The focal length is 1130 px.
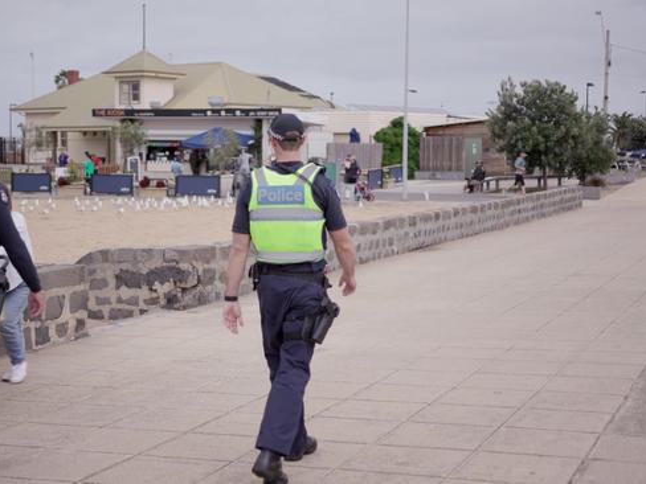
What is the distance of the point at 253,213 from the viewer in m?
5.94

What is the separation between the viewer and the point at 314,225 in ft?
19.3

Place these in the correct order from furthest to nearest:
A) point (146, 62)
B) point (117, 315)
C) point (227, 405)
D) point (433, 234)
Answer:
point (146, 62) → point (433, 234) → point (117, 315) → point (227, 405)

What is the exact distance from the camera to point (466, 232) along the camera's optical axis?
2371 centimetres

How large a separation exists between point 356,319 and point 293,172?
5.90 meters

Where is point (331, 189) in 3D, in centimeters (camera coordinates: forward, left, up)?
(594, -5, 28)

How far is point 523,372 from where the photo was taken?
8.69 m

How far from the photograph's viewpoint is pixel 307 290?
19.1 feet

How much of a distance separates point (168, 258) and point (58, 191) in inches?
1283

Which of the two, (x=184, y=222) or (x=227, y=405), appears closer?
(x=227, y=405)

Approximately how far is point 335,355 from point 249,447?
3.07 meters

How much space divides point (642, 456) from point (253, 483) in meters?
2.12

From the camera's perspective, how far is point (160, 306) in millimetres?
12356

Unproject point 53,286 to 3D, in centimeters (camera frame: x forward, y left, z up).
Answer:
(1003, 241, -40)

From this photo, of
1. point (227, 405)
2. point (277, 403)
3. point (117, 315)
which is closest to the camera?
point (277, 403)

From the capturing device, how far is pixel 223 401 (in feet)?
25.5

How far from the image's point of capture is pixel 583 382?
26.9ft

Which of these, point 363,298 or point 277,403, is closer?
point 277,403

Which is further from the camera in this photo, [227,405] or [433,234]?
[433,234]

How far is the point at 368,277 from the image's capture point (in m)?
15.9

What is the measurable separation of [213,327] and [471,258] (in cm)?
837

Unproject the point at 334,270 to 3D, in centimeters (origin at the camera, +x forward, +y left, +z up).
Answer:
(1652, -16, -42)

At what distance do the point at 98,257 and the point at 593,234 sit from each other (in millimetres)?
14439
